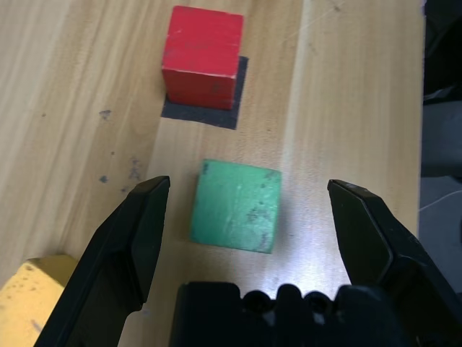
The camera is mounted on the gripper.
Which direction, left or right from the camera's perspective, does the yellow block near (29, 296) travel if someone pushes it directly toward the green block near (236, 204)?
right

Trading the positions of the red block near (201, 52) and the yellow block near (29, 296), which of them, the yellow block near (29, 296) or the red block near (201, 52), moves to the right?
the yellow block

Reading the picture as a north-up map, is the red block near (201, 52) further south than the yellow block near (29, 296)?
no

